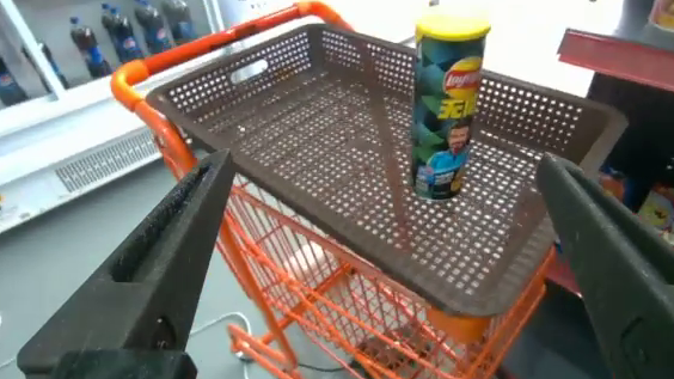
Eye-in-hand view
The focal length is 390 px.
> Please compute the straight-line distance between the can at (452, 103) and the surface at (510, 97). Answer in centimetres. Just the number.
19.4
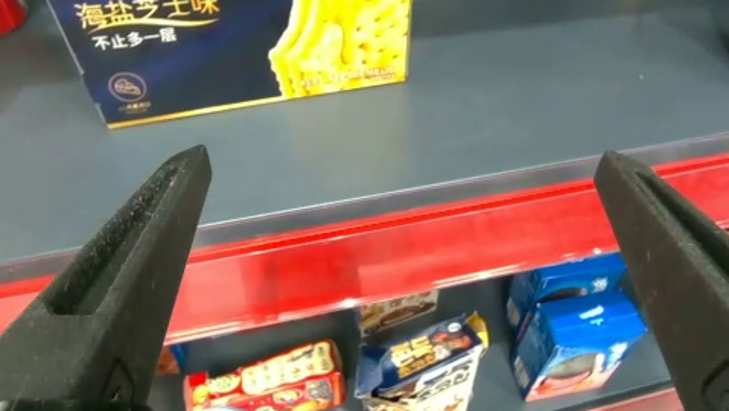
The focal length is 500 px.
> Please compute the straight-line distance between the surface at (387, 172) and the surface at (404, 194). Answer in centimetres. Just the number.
1.4
